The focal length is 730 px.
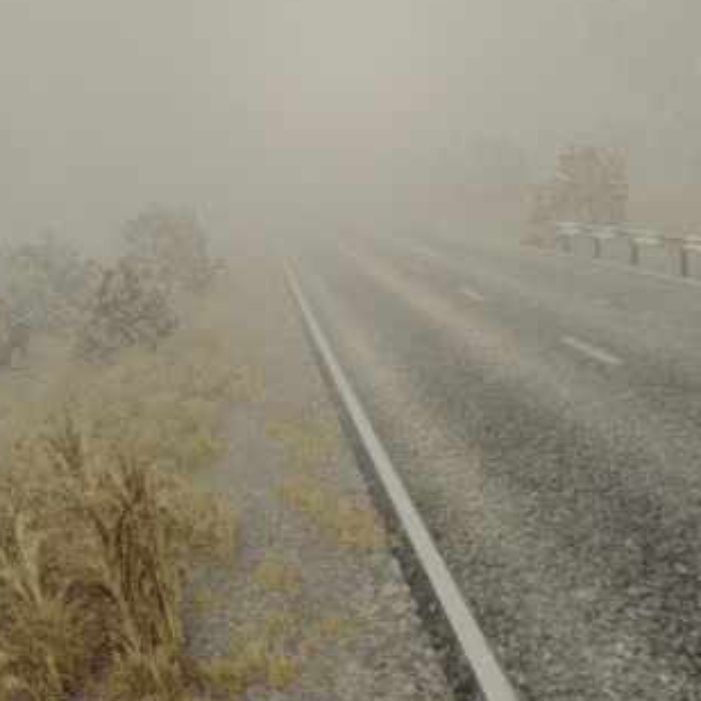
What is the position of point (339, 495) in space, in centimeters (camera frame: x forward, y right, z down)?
(816, -16, 165)

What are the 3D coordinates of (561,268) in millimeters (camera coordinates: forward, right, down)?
(19128, 4982, -1921)

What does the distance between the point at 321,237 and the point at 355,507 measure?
32994 millimetres

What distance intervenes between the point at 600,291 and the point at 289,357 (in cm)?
637

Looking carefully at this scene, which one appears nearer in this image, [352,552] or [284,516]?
[352,552]

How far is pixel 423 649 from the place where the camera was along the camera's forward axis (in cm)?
550

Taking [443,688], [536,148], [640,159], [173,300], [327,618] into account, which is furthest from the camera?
[536,148]

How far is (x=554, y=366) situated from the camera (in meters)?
11.2

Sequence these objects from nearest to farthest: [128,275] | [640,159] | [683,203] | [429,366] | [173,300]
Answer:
[429,366] → [128,275] → [173,300] → [683,203] → [640,159]

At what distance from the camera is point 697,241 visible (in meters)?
15.9

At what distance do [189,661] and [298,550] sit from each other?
1864 mm

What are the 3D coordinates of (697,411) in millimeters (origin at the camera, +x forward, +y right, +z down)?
(8767, 3740, 720)

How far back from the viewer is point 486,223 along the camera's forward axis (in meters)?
33.3

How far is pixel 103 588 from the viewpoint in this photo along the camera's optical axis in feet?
17.6

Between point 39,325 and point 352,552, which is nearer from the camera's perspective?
point 352,552

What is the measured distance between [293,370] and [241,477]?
5119 millimetres

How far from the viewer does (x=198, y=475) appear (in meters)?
9.61

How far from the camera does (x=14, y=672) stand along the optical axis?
594 centimetres

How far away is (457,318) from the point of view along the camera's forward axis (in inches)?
601

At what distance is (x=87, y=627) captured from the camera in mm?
5444

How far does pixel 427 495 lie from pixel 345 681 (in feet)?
9.09

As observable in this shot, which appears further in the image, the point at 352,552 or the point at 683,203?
the point at 683,203
